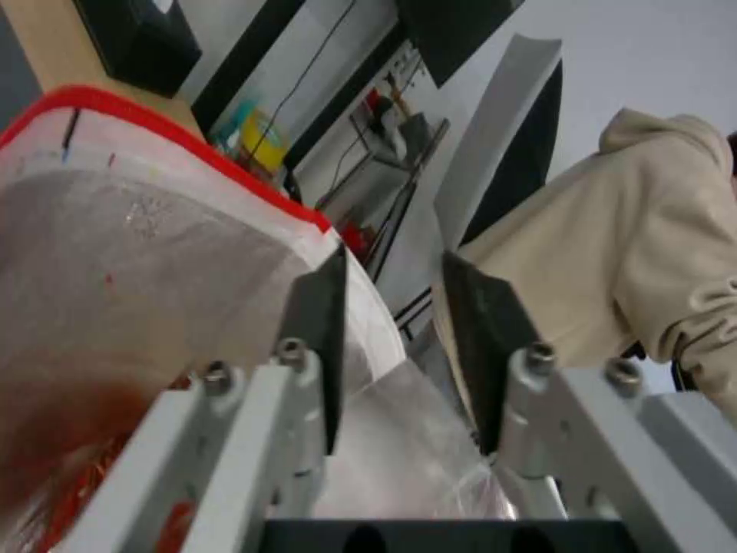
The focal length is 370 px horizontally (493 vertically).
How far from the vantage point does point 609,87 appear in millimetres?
2140

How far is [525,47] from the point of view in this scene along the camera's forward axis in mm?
1422

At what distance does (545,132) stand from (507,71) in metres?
0.267

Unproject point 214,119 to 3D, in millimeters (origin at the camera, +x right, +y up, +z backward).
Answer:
(-380, 284, -909)

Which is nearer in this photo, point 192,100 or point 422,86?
point 192,100

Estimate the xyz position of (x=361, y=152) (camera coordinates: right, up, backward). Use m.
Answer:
(-0.037, 0.422, -1.723)

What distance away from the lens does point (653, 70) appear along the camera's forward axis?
2.065m

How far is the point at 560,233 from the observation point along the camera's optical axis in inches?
30.61

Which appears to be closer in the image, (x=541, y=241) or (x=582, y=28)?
(x=541, y=241)

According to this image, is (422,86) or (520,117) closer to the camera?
(520,117)

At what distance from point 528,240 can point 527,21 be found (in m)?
1.912

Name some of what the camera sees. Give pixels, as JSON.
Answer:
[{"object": "bowl", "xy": [153, 322]}]

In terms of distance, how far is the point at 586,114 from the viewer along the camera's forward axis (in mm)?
2190

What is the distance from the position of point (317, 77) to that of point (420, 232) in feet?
5.244

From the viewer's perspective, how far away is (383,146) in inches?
74.55

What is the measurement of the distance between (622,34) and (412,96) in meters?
1.212

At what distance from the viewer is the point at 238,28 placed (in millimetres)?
881

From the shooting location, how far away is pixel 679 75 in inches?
79.78
